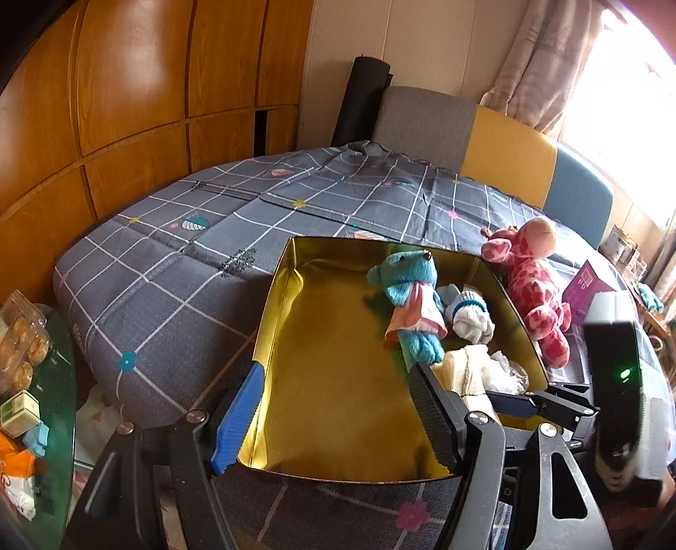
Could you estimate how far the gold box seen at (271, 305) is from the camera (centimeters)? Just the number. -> 24.9
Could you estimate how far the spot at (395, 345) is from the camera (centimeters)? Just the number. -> 27.0
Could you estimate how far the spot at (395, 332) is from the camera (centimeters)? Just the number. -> 25.5
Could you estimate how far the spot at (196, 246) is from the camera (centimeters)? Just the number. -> 36.5
